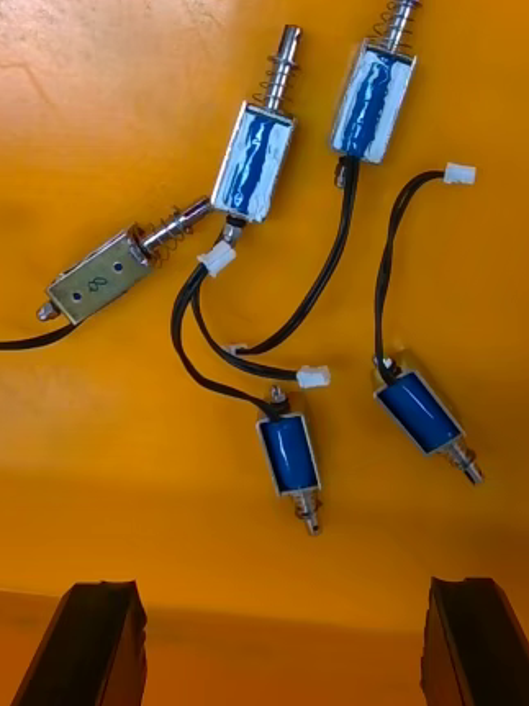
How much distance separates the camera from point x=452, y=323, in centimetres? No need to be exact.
20 centimetres

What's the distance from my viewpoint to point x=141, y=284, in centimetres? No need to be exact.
20 centimetres

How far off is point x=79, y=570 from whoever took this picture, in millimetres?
245 millimetres

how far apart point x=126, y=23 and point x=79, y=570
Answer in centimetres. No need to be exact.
19 centimetres

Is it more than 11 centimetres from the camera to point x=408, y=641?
yes

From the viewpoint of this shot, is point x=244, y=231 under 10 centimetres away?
no

